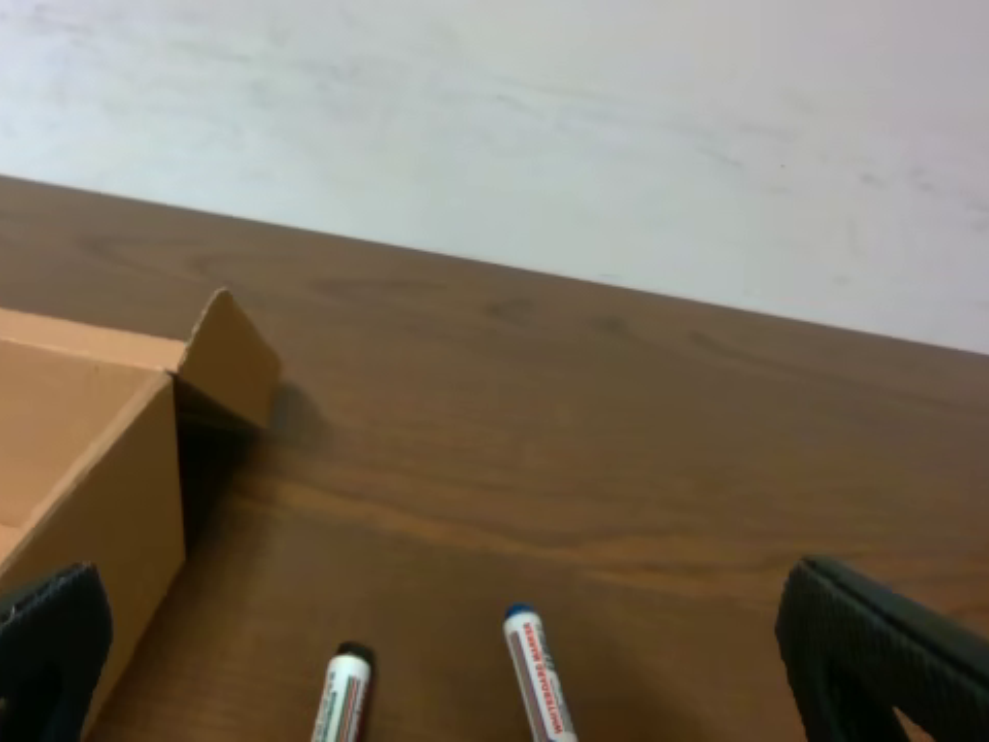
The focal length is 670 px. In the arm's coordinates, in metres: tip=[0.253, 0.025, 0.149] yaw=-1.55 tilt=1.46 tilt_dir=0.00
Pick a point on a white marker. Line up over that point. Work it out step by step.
White marker: at (524, 635)
Going straight down, the gripper lands: below the image
Gap right in the image: about 0.054 m
Gap up in the image: about 0.110 m
Image right, in the arm's axes = (cos(yaw), sin(yaw)) = (cos(-1.55), sin(-1.55)) = (0.021, -1.000)
Image up, in the arm's axes = (-sin(yaw), cos(yaw)) = (1.000, 0.021)
Move = gap right * image right + gap up * image up = 0.054 * (0.021, -1.000) + 0.110 * (1.000, 0.021) = (0.111, -0.052) m
New position = tip + move = (0.253, 0.025) + (0.111, -0.052) = (0.364, -0.027) m
Distance to move = sqrt(0.111^2 + (-0.052)^2) = 0.123 m
Lined up before the move (within 0.02 m)? 0.123 >= 0.02, so no
